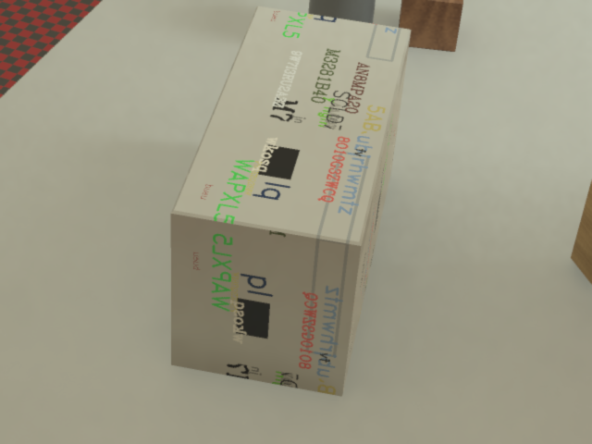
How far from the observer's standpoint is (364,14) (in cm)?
59.6

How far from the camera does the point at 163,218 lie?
1.686 ft

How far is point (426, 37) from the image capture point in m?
0.615

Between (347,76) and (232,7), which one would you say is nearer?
(347,76)

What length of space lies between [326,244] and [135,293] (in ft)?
0.347

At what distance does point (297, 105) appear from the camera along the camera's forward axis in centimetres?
45.5

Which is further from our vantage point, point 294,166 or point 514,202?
point 514,202

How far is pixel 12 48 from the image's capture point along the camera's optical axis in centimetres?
225.6

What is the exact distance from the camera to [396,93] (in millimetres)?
466

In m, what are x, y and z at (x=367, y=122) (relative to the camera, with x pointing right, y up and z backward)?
(0.025, 0.035, -0.450)

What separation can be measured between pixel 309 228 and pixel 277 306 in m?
0.034

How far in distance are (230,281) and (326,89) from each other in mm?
86

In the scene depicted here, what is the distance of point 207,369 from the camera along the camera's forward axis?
1.481 feet

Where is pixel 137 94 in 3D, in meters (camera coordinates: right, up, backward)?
(-0.071, 0.057, -0.577)

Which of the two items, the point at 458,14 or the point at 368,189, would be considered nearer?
the point at 368,189

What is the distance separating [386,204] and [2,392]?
17.6 centimetres

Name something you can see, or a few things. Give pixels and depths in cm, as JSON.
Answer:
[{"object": "box", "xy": [287, 202], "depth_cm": 41.4}]

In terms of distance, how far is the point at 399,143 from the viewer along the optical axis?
561mm
